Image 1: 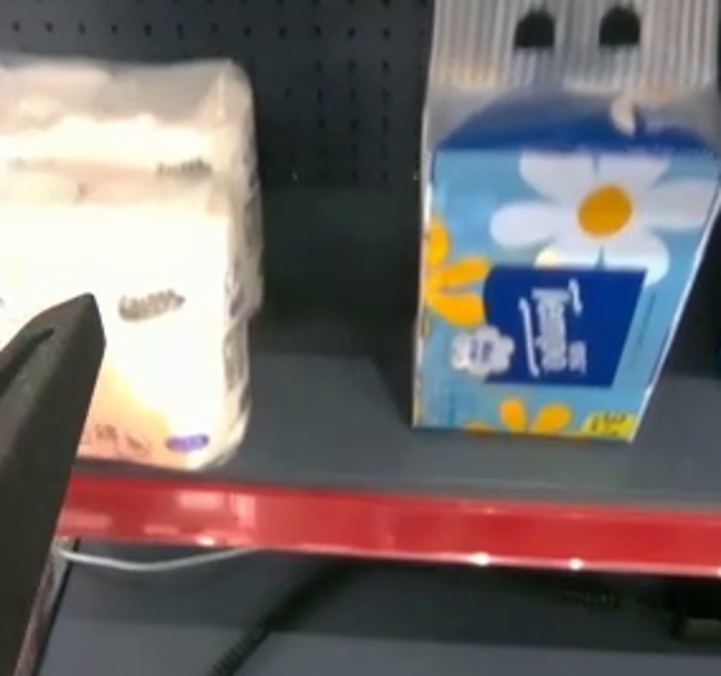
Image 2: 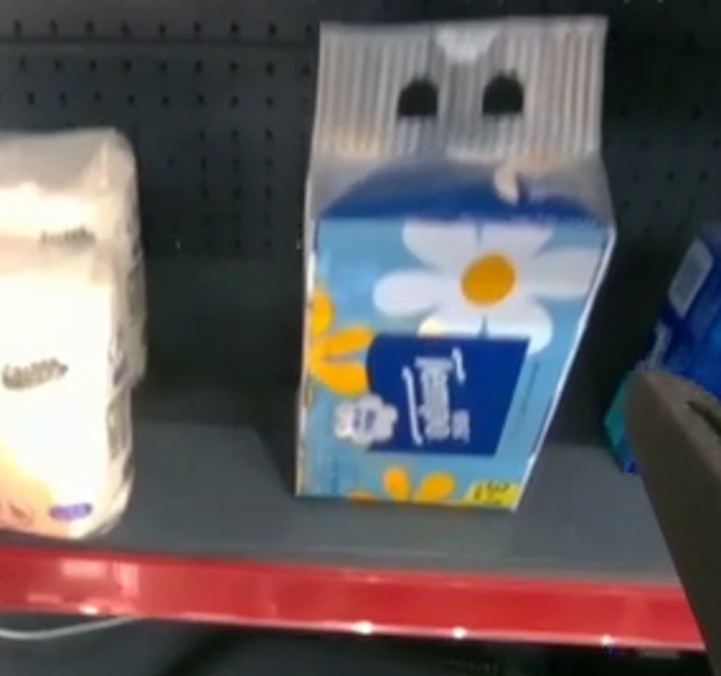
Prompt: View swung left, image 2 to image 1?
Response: yes

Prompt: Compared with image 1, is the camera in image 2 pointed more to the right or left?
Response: right

